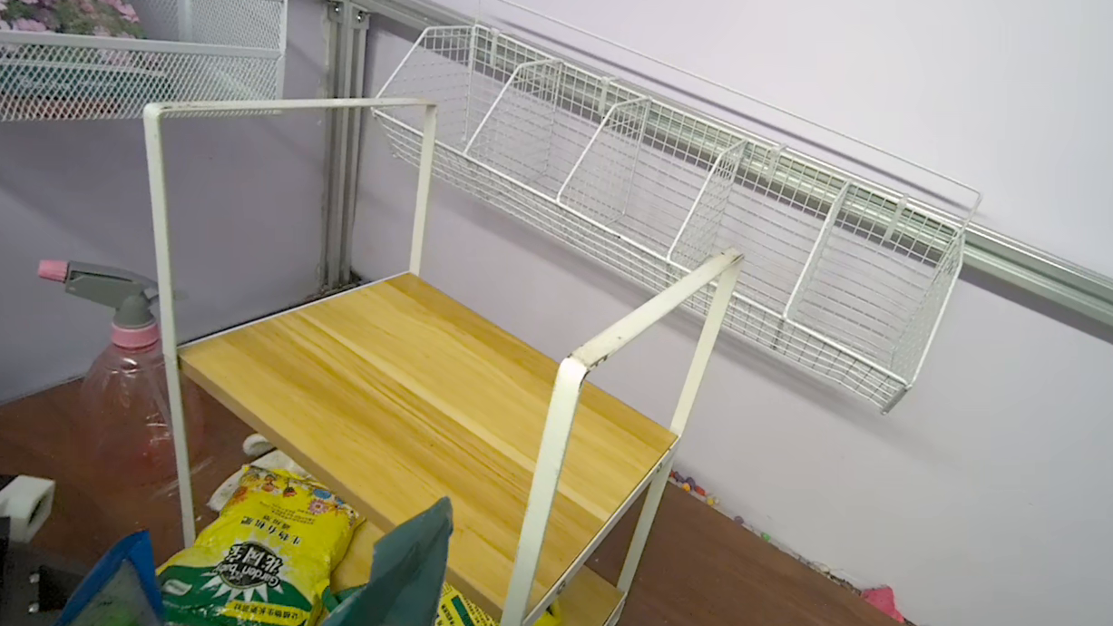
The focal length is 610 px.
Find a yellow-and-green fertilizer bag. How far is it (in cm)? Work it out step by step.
Pixel: (246, 580)
Endpoints: (199, 535), (326, 588)
Size in pixels = sqrt((326 - 199)^2 + (588 - 535)^2) = 138 px
Physical size: about 10.4 cm
Depth = focal length * physical size / size in pixels = 610 * 10.4 / 138 = 46.0 cm
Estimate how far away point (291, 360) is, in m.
0.421
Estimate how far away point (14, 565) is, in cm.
35.7
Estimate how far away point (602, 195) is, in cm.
69.8
